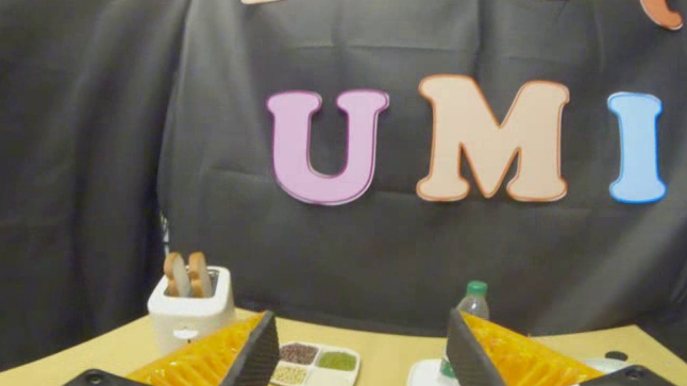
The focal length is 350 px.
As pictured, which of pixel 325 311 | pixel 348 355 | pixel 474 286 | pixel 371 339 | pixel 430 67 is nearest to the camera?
pixel 474 286

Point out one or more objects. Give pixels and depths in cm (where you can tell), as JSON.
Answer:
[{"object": "clear bottle", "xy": [470, 304]}, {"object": "white toaster", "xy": [191, 309], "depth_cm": 44.9}, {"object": "white coaster", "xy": [431, 382], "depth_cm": 50.1}, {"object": "white divided dish", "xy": [316, 366], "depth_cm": 53.5}]

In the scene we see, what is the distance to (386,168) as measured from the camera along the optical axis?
75.7 centimetres

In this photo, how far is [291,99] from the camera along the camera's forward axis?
2.620 feet

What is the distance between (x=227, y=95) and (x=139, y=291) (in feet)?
2.22

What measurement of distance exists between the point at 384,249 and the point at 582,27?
816mm

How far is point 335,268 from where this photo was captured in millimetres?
799

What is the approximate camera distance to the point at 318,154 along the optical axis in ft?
2.60

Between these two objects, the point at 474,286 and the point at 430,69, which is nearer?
the point at 474,286

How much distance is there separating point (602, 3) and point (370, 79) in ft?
2.32

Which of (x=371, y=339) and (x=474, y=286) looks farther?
(x=371, y=339)

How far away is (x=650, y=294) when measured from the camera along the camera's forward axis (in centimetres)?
60.3

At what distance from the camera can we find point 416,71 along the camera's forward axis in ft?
2.40

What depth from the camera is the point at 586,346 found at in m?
0.55

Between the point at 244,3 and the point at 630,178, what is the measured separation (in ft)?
3.80

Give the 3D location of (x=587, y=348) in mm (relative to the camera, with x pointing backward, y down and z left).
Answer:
(-538, 395, -511)

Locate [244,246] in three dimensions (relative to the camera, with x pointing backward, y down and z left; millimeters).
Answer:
(-849, 155, 252)

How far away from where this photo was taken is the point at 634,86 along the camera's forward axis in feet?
1.97
